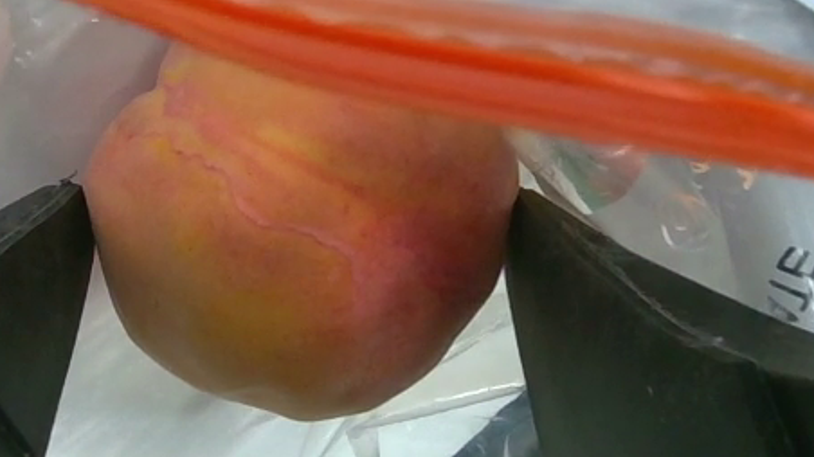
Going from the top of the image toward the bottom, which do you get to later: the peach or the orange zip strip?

the peach

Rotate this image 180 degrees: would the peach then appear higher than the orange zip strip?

yes

